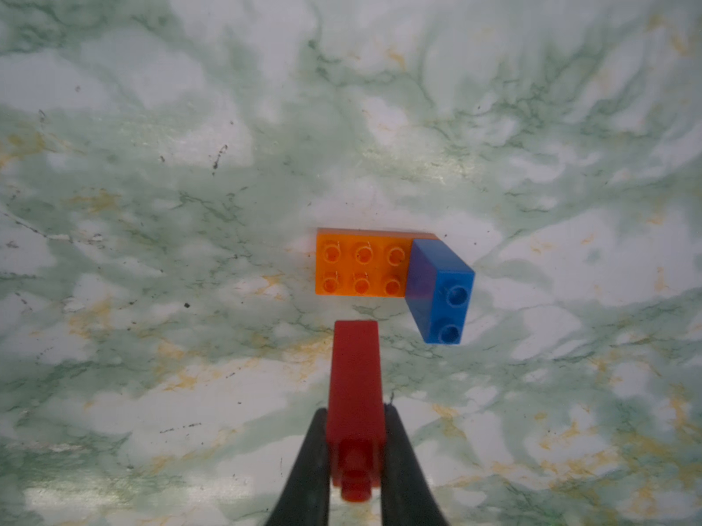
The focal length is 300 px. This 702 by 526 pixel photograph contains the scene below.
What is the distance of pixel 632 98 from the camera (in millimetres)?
147

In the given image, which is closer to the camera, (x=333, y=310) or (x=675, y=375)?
(x=333, y=310)

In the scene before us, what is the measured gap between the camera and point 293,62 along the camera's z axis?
4.97 inches

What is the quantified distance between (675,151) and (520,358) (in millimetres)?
135

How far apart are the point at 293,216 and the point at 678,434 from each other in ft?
1.098

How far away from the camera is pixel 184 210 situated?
0.143 metres

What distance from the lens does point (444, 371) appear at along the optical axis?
0.193 metres

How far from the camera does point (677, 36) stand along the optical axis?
0.140m

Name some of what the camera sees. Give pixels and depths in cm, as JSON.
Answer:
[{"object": "desk", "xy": [87, 136], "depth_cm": 12.7}, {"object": "orange plate", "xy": [362, 266], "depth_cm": 14.9}, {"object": "red brick", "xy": [354, 382], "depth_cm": 8.5}, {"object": "blue brick", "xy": [448, 301], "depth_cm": 11.7}]

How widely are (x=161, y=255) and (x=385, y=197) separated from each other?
0.119 metres

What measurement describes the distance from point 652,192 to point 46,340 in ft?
1.127

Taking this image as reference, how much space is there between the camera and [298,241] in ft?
0.506

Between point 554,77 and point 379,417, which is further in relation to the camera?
point 554,77

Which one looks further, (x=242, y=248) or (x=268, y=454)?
(x=268, y=454)

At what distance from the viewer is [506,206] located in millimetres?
160

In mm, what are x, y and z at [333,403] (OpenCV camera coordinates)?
(-5, 35, 80)

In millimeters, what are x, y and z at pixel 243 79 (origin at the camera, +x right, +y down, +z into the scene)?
(-47, -76, 126)

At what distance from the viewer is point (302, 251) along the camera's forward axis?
0.156m
